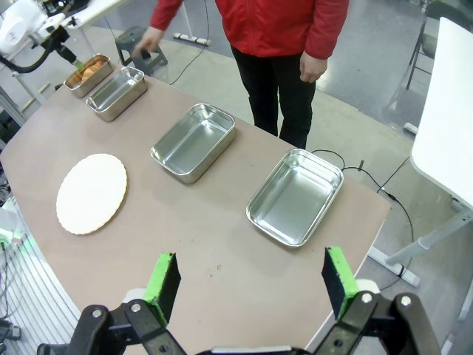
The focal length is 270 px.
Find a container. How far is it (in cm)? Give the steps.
Position in the image: (188, 149)
Endpoints: (168, 170), (222, 110)
Apparent span = √((222 - 168)² + (170 - 110)²) = 81 px
True span ≈ 18.9 cm
Depth = focal length × true span / apparent span = 270 × 18.9 / 81 = 63.0 cm
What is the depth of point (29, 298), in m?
0.619
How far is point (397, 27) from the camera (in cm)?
226.9
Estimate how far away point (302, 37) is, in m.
0.732
